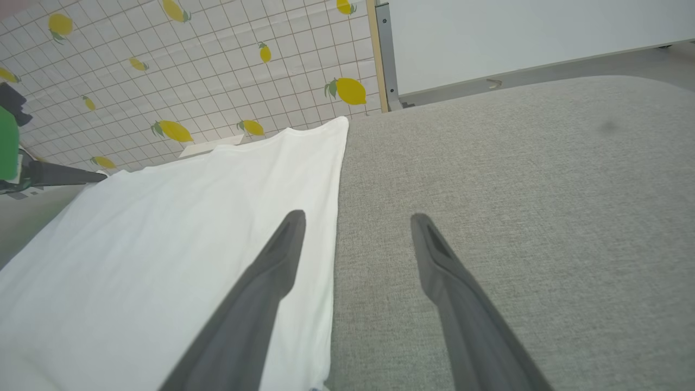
Q: Estimate, in the real 3D scene, the distance from the white panel located at <516, 32> to point <332, 44>.
A: 0.604 m
B: 0.350 m
A: A: 0.604 m
Q: Is it the white panel located at <516, 32> or point <412, 323> that's closer to the camera?
A: the white panel located at <516, 32>
B: point <412, 323>
A: B: point <412, 323>
Q: Compute the norm of the vector from point <340, 69> to point <510, 257>.
A: 2.197 m
B: 1.518 m
C: 0.724 m
D: 1.048 m
A: C: 0.724 m
Q: Work out how far point <510, 257> is from the camera's viewpoint.
A: 0.155 m
B: 0.286 m
A: A: 0.155 m
Q: how much further is point <294, 120> than point <329, 212> from the cam
A: 0.646 m
B: 2.573 m
C: 1.024 m
D: 1.623 m
A: A: 0.646 m
Q: I need to know if point <340, 69> is closer than 1 m to the camera.
A: Yes
B: No
A: A: Yes
Q: Between point <329, 212> and point <294, 120>, what's the distance?
A: 2.401 m
B: 1.307 m
C: 0.711 m
A: C: 0.711 m
Q: what's the real distance point <94, 34> to point <412, 323>
A: 0.480 m
B: 1.017 m
C: 0.227 m
A: B: 1.017 m
